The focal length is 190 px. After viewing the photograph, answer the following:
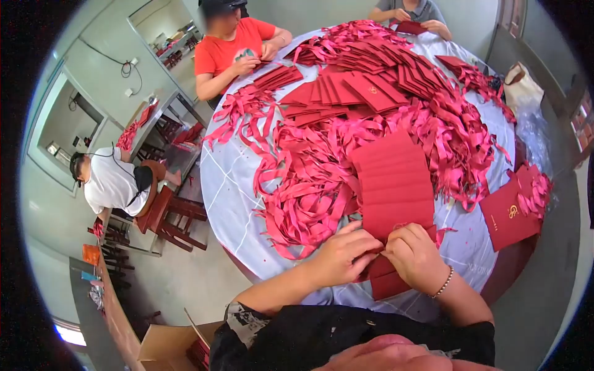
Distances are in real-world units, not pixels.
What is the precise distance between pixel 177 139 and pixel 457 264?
2544mm

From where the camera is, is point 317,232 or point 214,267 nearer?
point 317,232

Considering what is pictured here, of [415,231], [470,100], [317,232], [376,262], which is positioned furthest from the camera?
[470,100]

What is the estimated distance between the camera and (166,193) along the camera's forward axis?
1.103m

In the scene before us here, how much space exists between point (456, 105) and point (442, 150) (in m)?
0.161

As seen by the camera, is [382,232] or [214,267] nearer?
[382,232]

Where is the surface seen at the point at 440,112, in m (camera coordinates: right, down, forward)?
(0.319, -0.185, 0.375)

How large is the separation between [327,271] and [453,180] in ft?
1.180

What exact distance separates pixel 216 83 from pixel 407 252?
0.967m

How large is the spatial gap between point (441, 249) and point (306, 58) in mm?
794

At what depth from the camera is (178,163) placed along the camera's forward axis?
5.635 ft

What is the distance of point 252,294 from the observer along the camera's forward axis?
0.321 meters

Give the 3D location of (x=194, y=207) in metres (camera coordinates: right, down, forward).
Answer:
(-1.018, 0.189, 1.400)

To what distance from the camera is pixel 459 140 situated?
1.190ft

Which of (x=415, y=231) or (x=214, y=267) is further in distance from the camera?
(x=214, y=267)

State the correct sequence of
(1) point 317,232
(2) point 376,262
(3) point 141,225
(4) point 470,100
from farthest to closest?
(3) point 141,225 → (4) point 470,100 → (1) point 317,232 → (2) point 376,262

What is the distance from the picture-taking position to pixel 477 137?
0.345 metres

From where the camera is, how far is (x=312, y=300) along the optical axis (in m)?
0.346

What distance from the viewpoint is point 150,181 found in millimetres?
1025

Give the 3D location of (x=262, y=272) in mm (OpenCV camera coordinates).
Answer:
(-115, 198, 391)

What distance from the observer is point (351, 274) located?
10.80 inches

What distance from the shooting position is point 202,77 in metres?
0.729

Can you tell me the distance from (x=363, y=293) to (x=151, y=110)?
2.062 meters
